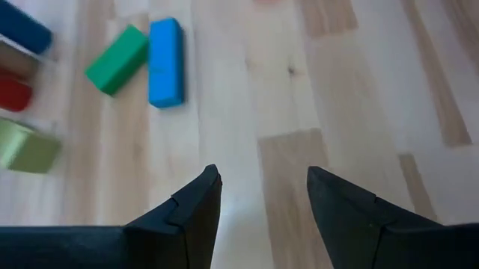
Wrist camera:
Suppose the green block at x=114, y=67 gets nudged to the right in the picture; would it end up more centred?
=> yes
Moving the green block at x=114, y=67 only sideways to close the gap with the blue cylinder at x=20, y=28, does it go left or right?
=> left
